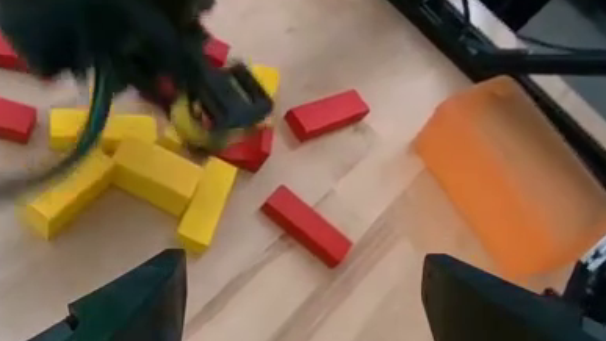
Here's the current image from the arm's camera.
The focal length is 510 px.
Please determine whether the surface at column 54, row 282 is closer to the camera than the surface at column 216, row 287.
Yes

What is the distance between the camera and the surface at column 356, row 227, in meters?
0.442

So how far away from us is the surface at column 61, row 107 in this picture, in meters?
0.368

